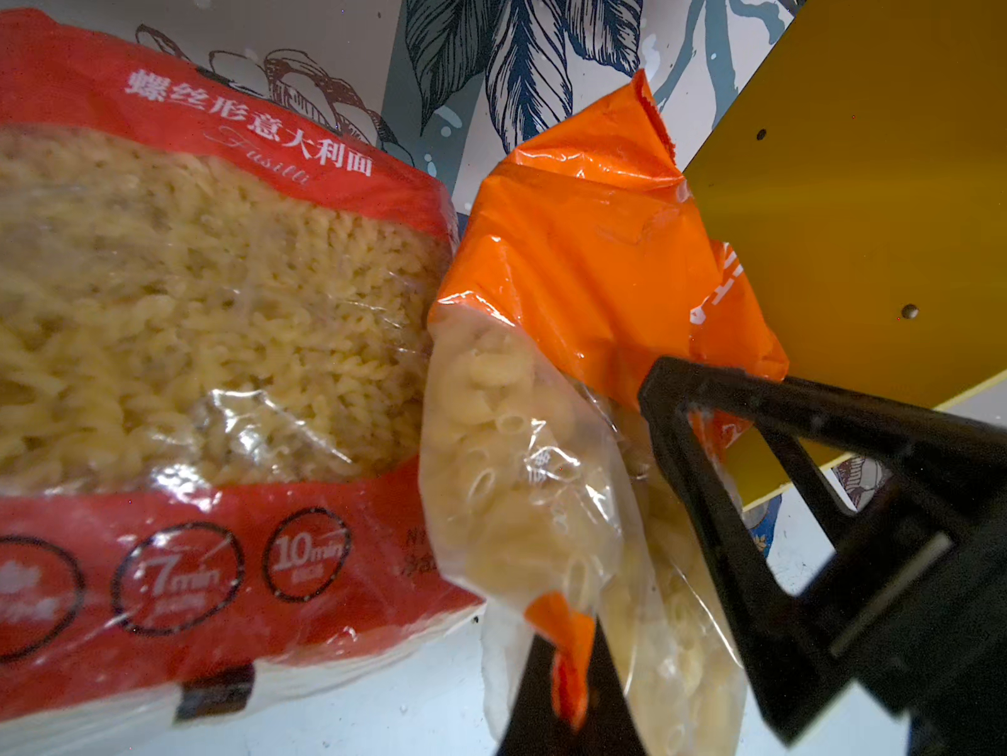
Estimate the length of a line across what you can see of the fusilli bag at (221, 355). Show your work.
Real size ≈ 18.6 cm
Endpoints: (221, 85), (221, 710)
Size in the image = 710 - 85 = 625 px
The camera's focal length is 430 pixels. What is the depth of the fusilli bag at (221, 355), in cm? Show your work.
Distance = focal length · real size / size in the image = 430 · 18.6 / 625 = 12.8 cm
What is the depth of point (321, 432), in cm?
11.6
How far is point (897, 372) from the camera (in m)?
0.182
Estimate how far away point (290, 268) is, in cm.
13.7
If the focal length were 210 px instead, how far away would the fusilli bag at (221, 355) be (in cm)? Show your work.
Distance = focal length · real size / size in the image = 210 · 18.6 / 625 = 6.2 cm
